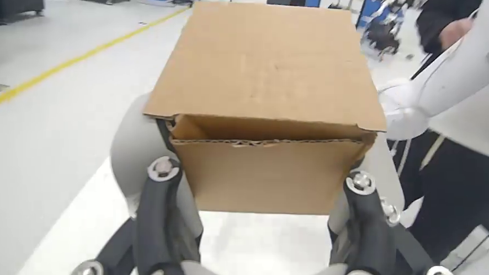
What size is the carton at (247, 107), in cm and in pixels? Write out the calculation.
True size ≈ 8.5 cm
Opposite edges: (146, 103), (383, 114)
Size in the image = sqrt((383 - 146)^2 + (114 - 103)^2) = 237 px
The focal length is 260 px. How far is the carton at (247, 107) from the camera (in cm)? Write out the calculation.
Depth = focal length * true size / size in the image = 260 * 8.5 / 237 = 9.3 cm
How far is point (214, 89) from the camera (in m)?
0.098
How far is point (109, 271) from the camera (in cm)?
7.5
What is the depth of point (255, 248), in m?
0.552
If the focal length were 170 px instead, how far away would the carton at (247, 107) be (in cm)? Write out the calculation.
Depth = focal length * true size / size in the image = 170 * 8.5 / 237 = 6.1 cm
